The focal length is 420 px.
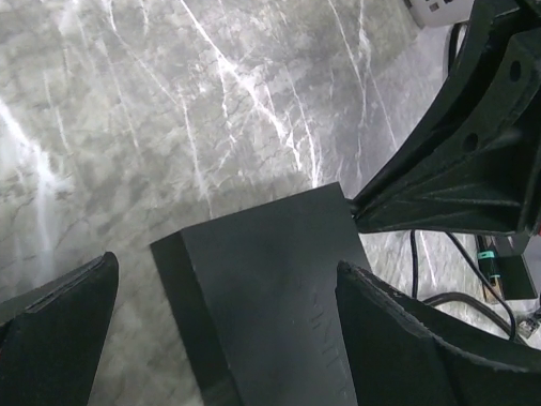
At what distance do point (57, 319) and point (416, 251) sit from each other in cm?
25.5

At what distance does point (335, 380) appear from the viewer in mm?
179

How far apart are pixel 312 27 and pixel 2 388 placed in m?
0.270

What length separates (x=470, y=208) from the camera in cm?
21.7

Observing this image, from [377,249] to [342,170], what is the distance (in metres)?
0.055

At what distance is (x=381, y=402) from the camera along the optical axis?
102mm

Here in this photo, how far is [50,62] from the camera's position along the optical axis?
0.504ft

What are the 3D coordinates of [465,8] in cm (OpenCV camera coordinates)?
(16.5, -16.5, 37.0)

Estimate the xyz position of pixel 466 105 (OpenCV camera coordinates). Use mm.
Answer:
(87, -43, 192)

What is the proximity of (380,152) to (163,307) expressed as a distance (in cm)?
20.0

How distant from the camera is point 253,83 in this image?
229 mm

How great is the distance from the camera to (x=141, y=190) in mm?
166

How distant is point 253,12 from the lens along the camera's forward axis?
245mm

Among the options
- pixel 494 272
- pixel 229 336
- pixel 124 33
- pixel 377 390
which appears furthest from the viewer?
pixel 494 272

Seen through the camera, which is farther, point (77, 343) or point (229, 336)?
point (229, 336)

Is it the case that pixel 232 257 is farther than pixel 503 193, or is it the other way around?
pixel 503 193

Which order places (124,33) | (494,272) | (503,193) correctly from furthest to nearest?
(494,272), (503,193), (124,33)

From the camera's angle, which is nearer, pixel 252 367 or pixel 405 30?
pixel 252 367

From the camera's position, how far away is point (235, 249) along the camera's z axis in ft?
0.538

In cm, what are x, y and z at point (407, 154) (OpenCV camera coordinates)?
(6.7, -2.3, 21.1)

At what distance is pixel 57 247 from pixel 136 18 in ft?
0.359

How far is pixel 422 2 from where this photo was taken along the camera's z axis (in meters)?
0.389

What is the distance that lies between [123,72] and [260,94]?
3.14 inches
